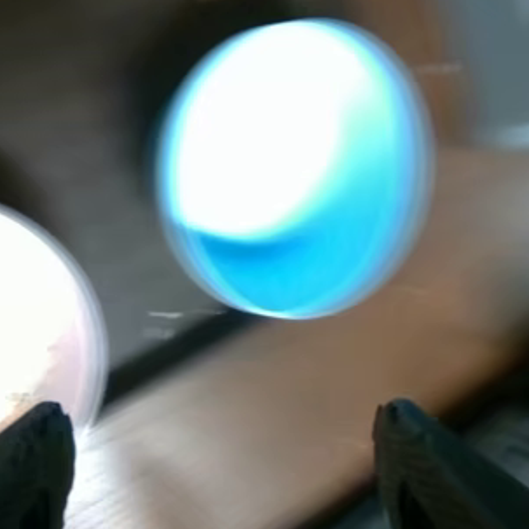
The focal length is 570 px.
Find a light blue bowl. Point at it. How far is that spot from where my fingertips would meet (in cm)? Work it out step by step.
Where the fingertips would meet: at (212, 430), depth ≈ 9.5 cm
Light blue bowl: at (294, 152), depth ≈ 27.1 cm
Forward = object depth - fingertip depth = 27.1 - 9.5 = 17.6 cm
Right of the fingertips ≈ 3.7 cm
Down from the fingertips ≈ -7.1 cm
Distance = sqrt(forward^2 + right^2 + down^2) = sqrt(17.6^2 + 3.7^2 + (-7.1)^2) = 19.3 cm
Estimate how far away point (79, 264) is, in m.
0.24
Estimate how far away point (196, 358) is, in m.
0.27
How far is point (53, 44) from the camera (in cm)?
22.0
